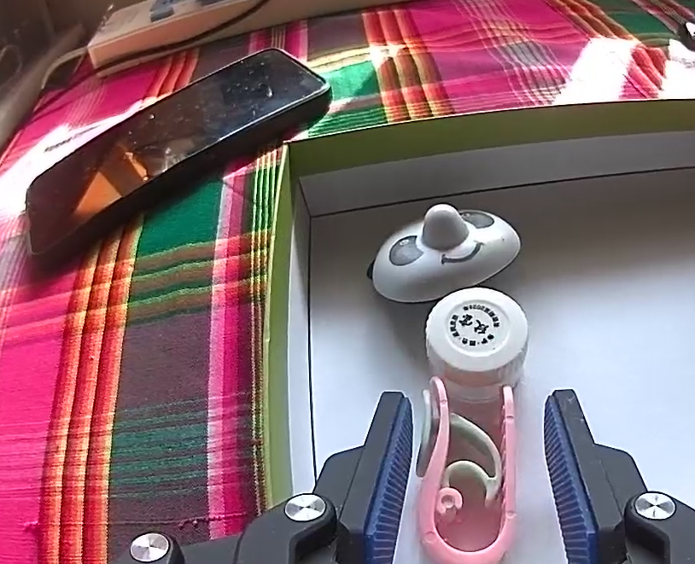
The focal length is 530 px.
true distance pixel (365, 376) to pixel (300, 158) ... 7.5 centimeters
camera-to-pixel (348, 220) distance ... 18.7 centimeters
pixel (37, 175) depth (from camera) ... 26.3 centimeters
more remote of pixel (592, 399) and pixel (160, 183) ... pixel (160, 183)
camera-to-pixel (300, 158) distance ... 17.2 centimeters
